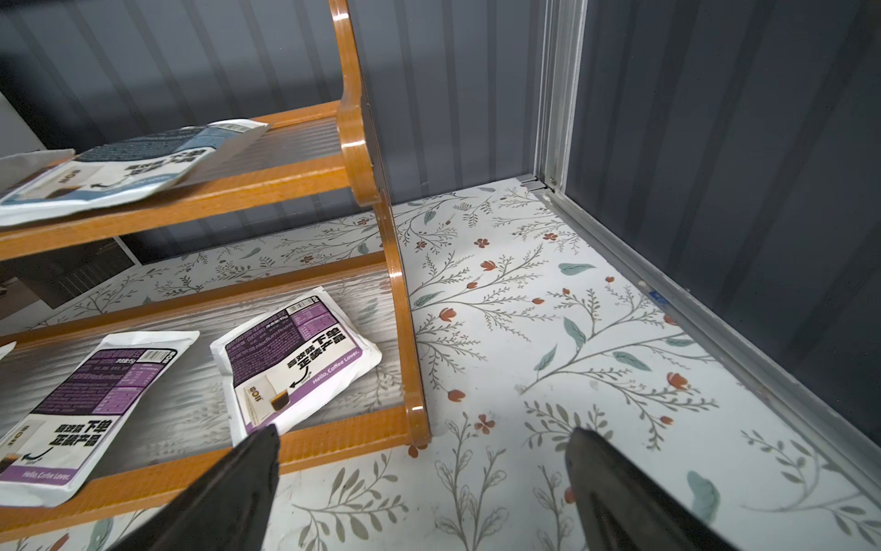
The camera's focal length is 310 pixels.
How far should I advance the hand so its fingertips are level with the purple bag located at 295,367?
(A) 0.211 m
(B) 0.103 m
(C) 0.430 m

(B)

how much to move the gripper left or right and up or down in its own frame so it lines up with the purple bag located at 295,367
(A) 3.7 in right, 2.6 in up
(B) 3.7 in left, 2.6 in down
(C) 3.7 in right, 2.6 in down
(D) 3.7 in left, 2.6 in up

(B)

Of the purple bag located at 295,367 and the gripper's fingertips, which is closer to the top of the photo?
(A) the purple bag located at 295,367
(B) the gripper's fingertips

(A)

